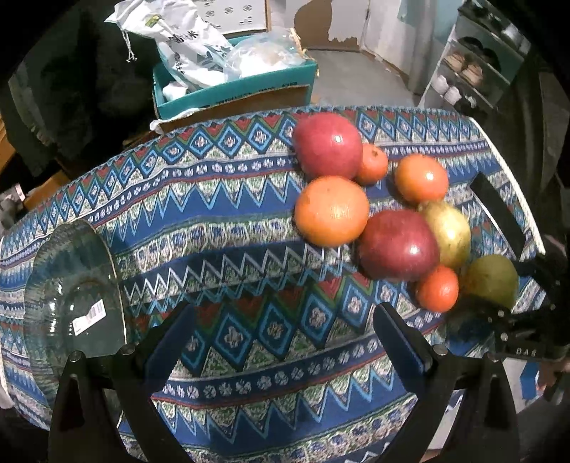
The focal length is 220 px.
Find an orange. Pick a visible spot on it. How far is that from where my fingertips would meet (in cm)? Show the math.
Where the fingertips would meet: pixel (283, 297), depth ≈ 13.1 cm
Orange: pixel (331, 209), depth ≈ 16.3 cm
Forward = object depth − fingertip depth = 16.3 − 13.1 = 3.2 cm
Right of the fingertips ≈ 3.7 cm
Down from the fingertips ≈ -5.8 cm
Straight-line distance = √(forward² + right² + down²) = √(3.2² + 3.7² + (-5.8)²) = 7.6 cm
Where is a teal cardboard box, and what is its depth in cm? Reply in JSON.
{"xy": [303, 74], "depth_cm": 37.4}
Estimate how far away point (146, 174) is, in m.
0.213
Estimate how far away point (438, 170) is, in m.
0.189
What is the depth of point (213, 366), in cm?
14.3
